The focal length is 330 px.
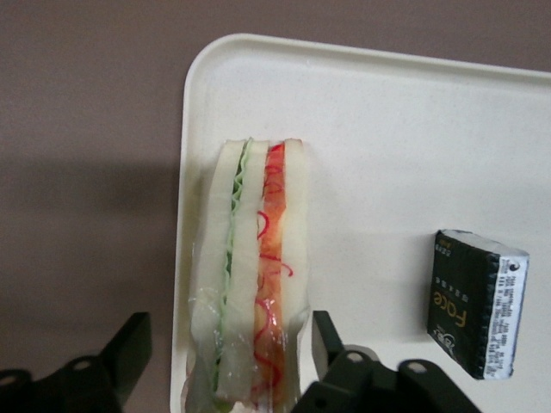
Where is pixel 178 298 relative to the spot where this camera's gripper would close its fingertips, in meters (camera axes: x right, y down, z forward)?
(-0.053, 0.006, 0.056)

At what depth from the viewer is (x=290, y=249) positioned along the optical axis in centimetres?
15.8

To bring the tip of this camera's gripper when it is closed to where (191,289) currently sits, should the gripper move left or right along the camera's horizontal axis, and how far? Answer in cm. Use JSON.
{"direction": "left", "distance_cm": 2.7}

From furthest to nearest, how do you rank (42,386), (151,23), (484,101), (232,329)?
(484,101) > (151,23) > (232,329) > (42,386)

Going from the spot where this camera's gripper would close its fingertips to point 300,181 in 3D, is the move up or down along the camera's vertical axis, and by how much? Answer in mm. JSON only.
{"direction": "up", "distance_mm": 69}

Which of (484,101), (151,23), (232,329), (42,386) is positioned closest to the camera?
(42,386)

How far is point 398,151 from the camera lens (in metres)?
0.220

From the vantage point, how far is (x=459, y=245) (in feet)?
0.658

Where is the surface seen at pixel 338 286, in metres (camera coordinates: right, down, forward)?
(0.042, 0.051, 0.229)

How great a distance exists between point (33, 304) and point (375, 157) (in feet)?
0.800

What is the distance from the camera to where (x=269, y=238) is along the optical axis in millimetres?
157

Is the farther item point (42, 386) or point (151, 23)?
point (151, 23)

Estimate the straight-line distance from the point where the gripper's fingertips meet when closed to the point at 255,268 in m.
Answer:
0.030

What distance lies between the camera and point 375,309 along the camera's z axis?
0.764 feet

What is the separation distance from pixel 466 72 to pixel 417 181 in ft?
0.248

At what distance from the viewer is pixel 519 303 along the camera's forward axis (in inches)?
6.93

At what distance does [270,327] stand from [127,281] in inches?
4.94

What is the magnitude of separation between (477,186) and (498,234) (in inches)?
1.53

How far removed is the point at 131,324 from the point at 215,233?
52mm

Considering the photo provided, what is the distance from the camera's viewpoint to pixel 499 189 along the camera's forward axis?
0.229 meters

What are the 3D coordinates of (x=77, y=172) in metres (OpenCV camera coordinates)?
(-0.126, -0.024, 0.208)

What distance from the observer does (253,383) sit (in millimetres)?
132

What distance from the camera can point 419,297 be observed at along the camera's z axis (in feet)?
0.769

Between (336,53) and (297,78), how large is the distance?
0.028 meters

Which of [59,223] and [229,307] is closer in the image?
[229,307]

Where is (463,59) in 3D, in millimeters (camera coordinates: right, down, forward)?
(121, -99, 216)

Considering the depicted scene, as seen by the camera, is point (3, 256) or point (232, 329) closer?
point (232, 329)
